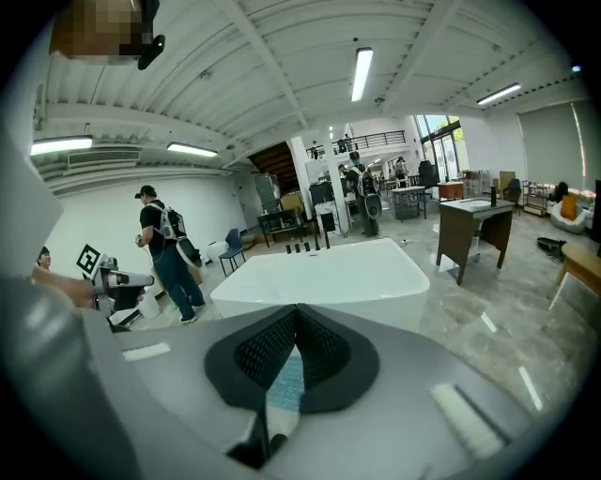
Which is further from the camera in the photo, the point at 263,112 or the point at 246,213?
the point at 246,213

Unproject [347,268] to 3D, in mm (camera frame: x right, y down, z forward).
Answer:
(410, 259, 1112)

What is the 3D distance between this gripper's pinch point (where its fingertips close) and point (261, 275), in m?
1.429

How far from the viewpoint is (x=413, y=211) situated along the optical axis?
2976 millimetres

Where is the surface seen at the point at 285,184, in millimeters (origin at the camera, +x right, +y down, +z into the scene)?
(-464, -1915, 4950)

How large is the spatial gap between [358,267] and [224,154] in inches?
161.02

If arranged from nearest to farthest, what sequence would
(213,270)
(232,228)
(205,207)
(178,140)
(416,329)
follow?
(416,329) < (178,140) < (213,270) < (205,207) < (232,228)

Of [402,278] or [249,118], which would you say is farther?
[249,118]

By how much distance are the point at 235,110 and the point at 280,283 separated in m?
2.853

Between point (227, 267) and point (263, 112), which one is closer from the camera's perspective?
point (263, 112)

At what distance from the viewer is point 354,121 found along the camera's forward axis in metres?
2.678

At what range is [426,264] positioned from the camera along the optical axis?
1453 mm

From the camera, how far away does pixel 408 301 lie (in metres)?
0.569

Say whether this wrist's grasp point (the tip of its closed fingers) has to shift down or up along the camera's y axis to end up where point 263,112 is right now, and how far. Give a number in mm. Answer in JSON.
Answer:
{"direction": "up", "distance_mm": 2456}

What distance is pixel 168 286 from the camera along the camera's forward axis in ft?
4.428

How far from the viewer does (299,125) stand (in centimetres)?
293.0

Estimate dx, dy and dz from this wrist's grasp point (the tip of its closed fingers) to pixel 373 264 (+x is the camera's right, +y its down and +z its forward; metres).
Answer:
(0.560, 0.152, 0.855)

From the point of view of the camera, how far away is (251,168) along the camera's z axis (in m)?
4.959

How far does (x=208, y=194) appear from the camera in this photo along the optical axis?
3935 millimetres

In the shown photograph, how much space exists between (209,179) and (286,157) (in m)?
2.582

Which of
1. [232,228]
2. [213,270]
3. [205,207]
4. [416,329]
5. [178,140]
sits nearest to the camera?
[416,329]

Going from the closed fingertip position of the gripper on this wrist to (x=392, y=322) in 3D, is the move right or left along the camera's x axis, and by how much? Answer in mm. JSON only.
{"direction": "right", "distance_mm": 531}

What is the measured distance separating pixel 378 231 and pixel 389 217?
3.295ft

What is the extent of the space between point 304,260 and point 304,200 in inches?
109.15

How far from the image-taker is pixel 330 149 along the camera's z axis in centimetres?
304.0

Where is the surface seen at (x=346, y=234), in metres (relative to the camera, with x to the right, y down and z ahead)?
(1.063, -0.048, 3.040)

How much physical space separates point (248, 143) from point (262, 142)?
1.444 feet
